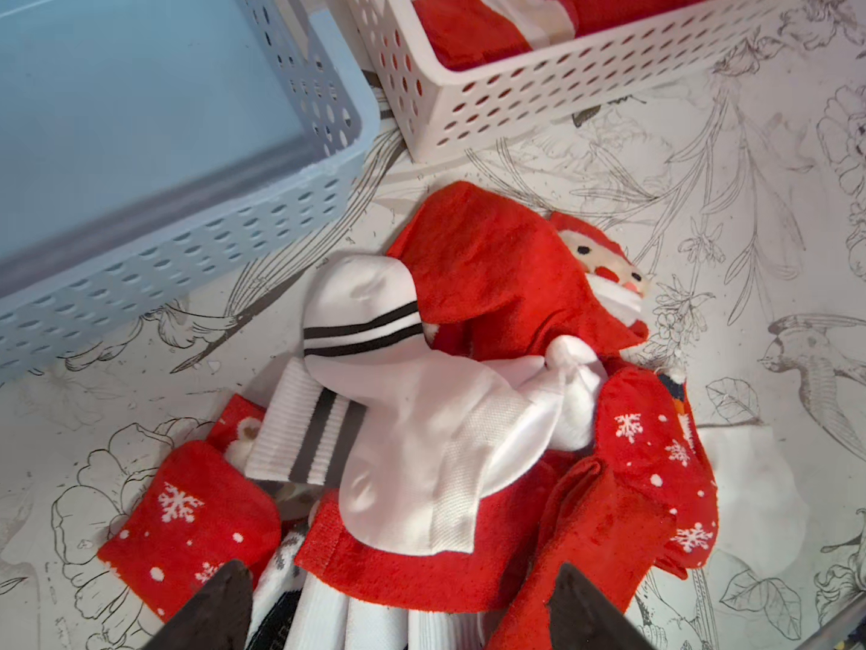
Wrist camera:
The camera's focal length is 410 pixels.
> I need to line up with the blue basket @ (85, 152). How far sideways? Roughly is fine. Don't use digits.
left: seven inches
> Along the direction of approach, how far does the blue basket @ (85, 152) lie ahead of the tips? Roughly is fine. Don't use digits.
eight inches
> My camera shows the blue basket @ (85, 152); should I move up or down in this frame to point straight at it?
up
